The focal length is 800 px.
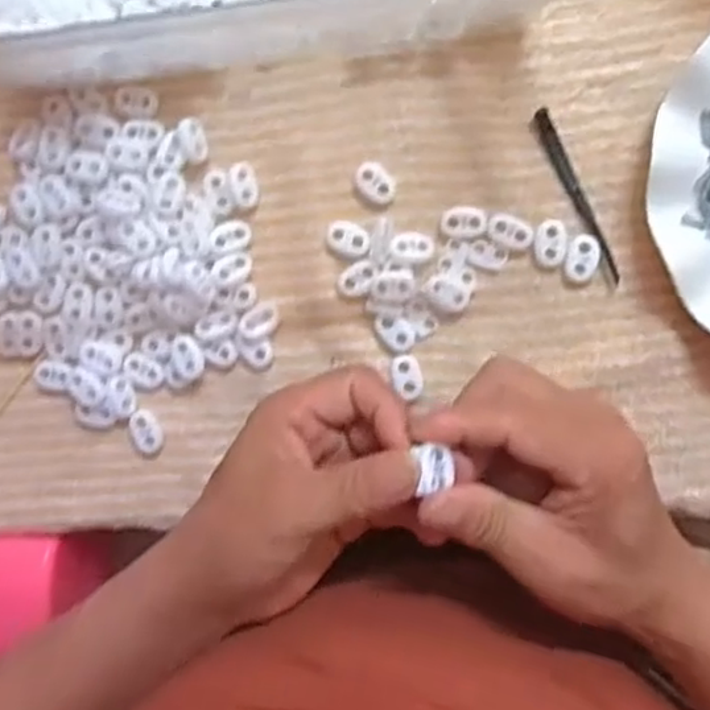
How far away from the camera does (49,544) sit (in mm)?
440

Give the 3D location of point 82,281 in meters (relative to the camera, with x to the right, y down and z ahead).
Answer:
(-0.140, -0.038, 0.408)

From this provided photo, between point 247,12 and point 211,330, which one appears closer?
point 247,12

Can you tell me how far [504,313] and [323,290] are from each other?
90 mm

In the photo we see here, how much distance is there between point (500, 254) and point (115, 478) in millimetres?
228

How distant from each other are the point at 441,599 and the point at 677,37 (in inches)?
11.32

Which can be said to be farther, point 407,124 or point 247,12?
point 407,124

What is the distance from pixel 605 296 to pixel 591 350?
0.088 ft

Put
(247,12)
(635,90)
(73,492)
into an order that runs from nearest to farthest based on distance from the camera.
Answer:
1. (247,12)
2. (635,90)
3. (73,492)

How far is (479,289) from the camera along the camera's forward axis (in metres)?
0.40

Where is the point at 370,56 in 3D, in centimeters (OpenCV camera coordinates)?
(0.7, -14.6, 37.9)

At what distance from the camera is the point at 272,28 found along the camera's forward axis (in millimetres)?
372

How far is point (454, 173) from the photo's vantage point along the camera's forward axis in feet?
1.27

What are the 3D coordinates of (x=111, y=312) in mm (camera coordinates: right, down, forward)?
(-125, -22, 409)

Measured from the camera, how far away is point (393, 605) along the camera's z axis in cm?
38.4

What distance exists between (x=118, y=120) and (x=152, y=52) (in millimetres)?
39

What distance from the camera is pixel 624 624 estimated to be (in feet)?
1.08

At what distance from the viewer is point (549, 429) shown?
313mm

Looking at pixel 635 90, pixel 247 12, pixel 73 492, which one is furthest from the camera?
pixel 73 492

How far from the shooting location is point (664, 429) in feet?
1.30

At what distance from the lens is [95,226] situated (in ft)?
1.31

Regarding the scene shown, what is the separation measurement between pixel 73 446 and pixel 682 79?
1.144 feet
